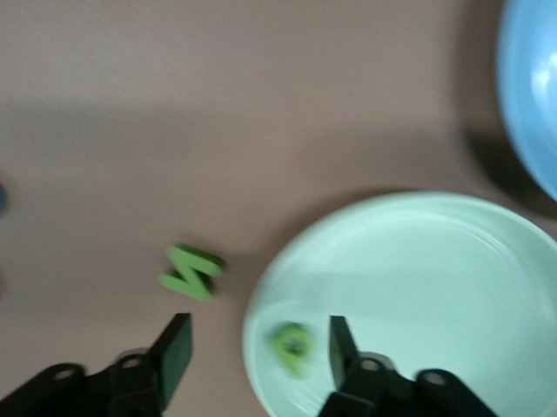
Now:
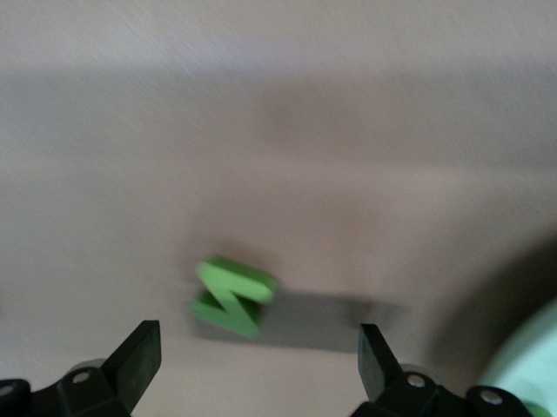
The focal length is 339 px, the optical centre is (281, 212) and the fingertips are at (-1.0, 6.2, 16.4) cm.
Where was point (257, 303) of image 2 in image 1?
[208, 275]
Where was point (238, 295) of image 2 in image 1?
[196, 270]
